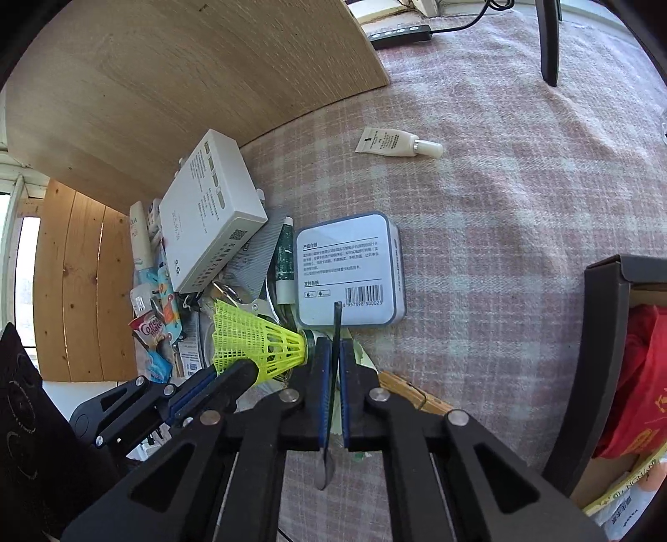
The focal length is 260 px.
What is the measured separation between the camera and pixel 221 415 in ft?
0.22

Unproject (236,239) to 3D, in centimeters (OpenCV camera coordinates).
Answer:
(-7.9, -3.1, 19.7)

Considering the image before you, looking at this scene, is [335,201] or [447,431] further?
[335,201]

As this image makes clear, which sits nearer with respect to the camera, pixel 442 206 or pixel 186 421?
pixel 186 421

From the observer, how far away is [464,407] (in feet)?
0.44

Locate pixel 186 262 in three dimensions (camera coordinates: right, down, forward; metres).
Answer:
(-0.132, -0.014, 0.204)

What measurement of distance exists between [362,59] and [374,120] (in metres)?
0.06

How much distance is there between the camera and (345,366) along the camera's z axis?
0.326 feet

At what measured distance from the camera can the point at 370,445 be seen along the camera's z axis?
66mm

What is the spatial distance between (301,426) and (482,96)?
0.745ft

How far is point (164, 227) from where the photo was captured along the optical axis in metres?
0.23

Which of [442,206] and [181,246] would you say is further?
[181,246]

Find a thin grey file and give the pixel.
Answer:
(334, 375)

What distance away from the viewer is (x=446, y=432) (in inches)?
2.42

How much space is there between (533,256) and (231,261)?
0.751 ft

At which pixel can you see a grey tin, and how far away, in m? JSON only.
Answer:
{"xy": [348, 271], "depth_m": 0.153}

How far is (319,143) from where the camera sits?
202mm

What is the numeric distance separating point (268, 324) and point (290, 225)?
8.7cm

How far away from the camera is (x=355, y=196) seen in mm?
182
